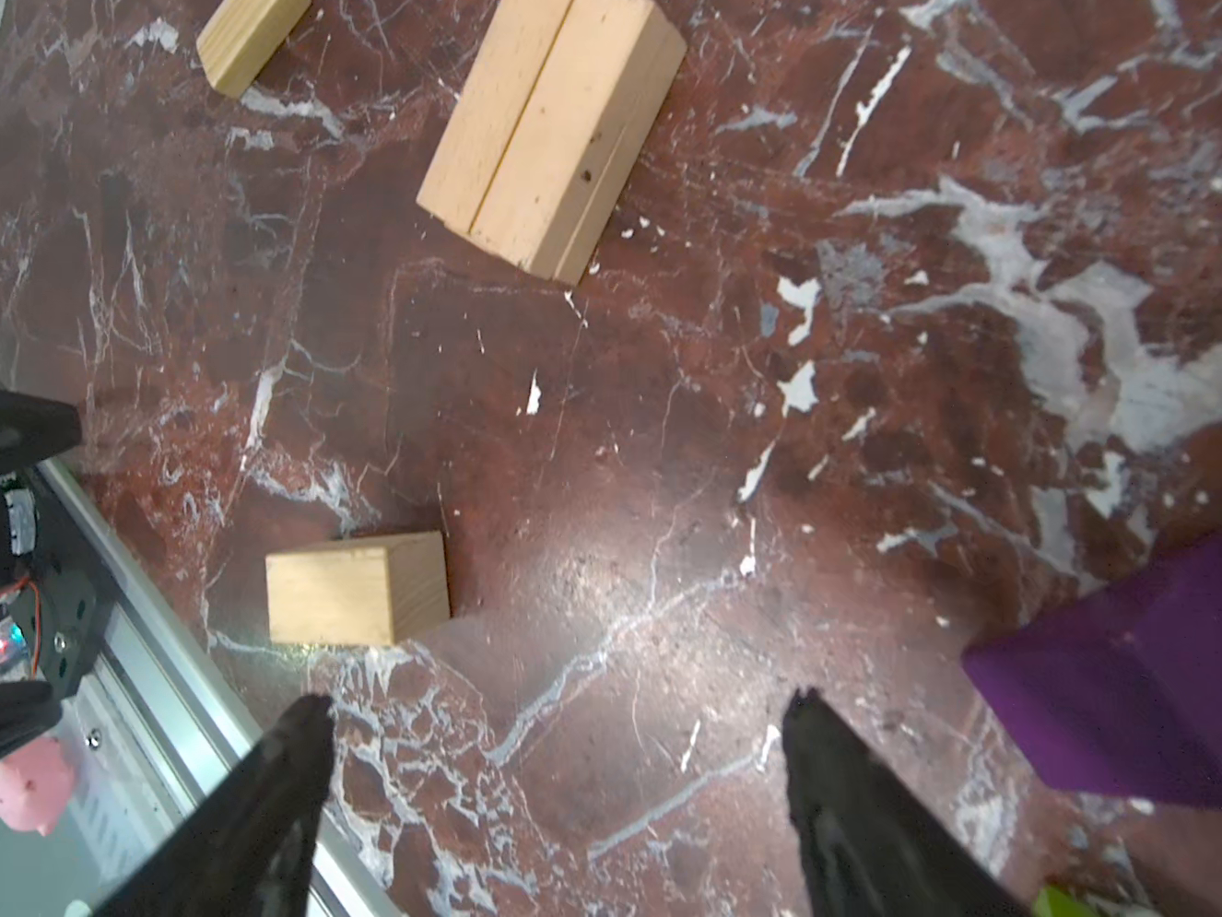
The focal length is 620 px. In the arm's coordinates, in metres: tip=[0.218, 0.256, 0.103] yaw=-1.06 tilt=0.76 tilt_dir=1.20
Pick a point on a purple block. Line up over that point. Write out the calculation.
Purple block: pixel (1166, 692)
Going straight down, the gripper lands at: (717, 587)
Error right in the image ≈ 0.086 m
Error up in the image ≈ -0.001 m
Image right, in the arm's axes = (cos(yaw), sin(yaw)) = (cos(-1.06), sin(-1.06)) = (0.489, -0.872)
Image up, in the arm's axes = (-sin(yaw), cos(yaw)) = (0.872, 0.489)
Move = error right · image right + error up · image up = 0.086 · (0.489, -0.872) + (-0.001) · (0.872, 0.489) = (0.041, -0.075) m
New position = tip + move = (0.218, 0.256) + (0.041, -0.075) = (0.259, 0.181) m
Length of the move = √(0.041² + (-0.075)²) = 0.085 m
Lined up before moving (within 0.02 m)? 0.085 ≥ 0.02, so no
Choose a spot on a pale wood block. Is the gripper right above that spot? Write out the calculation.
Pale wood block: pixel (348, 592)
Going straight down, the gripper lands at: (717, 587)
Error right in the image ≈ -0.113 m
Error up in the image ≈ -0.008 m
Image right, in the arm's axes = (cos(yaw), sin(yaw)) = (cos(-1.06), sin(-1.06)) = (0.489, -0.872)
Image up, in the arm's axes = (-sin(yaw), cos(yaw)) = (0.872, 0.489)
Move = error right · image right + error up · image up = -0.113 · (0.489, -0.872) + (-0.008) · (0.872, 0.489) = (-0.062, 0.095) m
New position = tip + move = (0.218, 0.256) + (-0.062, 0.095) = (0.156, 0.351) m
Length of the move = √((-0.062)² + 0.095²) = 0.113 m
Lined up (within 0.02 m)? 0.113 ≥ 0.02, so no
